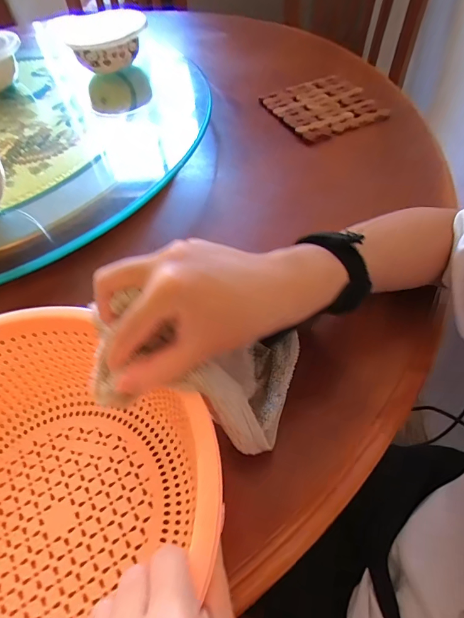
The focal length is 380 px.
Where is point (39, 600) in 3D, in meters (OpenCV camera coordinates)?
(-0.122, 0.185, 0.242)

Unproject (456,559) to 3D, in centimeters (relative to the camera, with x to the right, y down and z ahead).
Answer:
(19.0, 21.3, 32.3)

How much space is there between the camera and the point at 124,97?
61.4 centimetres

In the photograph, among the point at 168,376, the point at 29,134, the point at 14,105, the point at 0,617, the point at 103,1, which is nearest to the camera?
the point at 168,376

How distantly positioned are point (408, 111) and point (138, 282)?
0.52 meters

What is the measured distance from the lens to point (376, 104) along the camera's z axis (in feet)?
1.82

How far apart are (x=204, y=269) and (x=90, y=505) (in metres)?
0.20

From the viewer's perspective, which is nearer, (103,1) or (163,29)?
(163,29)

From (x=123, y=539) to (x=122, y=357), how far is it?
0.446ft

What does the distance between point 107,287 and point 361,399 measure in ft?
0.70

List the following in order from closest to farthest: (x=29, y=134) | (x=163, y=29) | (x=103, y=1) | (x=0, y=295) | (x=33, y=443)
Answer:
(x=33, y=443) → (x=0, y=295) → (x=29, y=134) → (x=163, y=29) → (x=103, y=1)

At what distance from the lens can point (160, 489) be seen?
10.78 inches

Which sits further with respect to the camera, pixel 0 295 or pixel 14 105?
pixel 14 105

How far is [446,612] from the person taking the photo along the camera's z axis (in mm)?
310

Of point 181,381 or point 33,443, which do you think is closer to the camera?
point 181,381

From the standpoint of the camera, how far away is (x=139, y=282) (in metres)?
0.21

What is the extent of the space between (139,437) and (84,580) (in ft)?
0.31

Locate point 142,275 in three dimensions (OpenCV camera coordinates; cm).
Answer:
(-4.9, -1.8, 20.7)

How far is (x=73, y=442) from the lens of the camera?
0.981ft

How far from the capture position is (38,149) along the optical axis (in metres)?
0.49

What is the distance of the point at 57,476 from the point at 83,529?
4.5 centimetres

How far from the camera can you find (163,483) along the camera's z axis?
0.28 m

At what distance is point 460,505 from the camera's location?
0.35 metres
